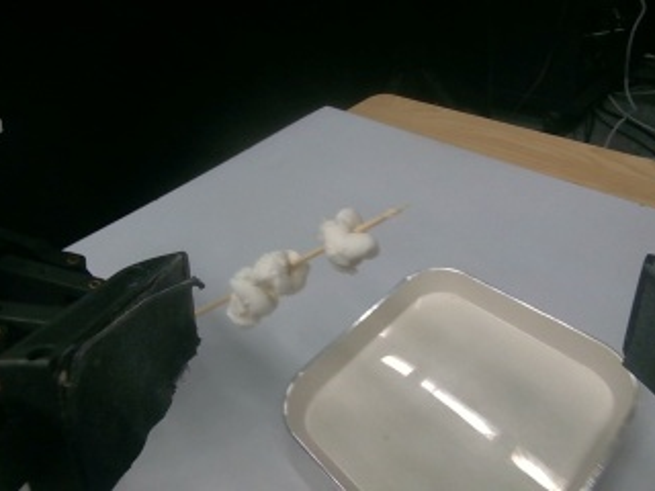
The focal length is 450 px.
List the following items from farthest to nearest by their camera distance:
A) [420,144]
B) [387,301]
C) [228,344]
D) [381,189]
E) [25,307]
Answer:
[420,144] > [381,189] > [228,344] > [387,301] > [25,307]

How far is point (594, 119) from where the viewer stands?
1491 millimetres

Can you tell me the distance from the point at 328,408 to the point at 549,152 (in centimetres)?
34.2

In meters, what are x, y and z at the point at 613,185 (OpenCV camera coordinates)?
(0.255, -0.054, 0.377)

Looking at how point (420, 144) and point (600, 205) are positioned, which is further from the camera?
point (420, 144)

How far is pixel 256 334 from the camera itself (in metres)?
0.323

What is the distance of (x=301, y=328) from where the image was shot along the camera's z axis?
31.7cm

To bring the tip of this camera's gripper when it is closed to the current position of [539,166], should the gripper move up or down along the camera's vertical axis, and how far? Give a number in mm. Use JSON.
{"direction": "up", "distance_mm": 84}

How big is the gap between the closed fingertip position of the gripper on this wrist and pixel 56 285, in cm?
15.8

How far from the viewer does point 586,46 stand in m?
1.369

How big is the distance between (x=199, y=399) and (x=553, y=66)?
4.880 ft

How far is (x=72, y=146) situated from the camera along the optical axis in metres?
0.709

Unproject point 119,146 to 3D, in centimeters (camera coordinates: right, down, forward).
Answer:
(-33.9, -16.3, 75.7)

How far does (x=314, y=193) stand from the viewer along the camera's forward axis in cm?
44.5

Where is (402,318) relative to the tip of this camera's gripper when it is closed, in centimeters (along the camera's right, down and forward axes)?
(3.3, 4.3, 18.8)

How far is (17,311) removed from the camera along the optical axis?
0.182m

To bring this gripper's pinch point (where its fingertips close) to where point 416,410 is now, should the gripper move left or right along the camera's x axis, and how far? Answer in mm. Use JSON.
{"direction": "right", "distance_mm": 32}

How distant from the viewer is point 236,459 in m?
0.256

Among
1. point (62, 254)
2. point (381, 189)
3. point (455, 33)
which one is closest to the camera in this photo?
point (62, 254)

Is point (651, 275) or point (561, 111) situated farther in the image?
point (561, 111)

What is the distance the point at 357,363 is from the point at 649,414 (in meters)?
0.162

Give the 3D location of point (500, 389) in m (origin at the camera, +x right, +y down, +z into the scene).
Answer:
(0.098, 0.081, 0.243)

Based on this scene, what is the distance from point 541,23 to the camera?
1286 millimetres

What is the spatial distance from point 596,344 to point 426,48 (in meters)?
1.382

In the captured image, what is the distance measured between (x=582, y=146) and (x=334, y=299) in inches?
12.10

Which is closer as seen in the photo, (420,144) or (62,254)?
(62,254)
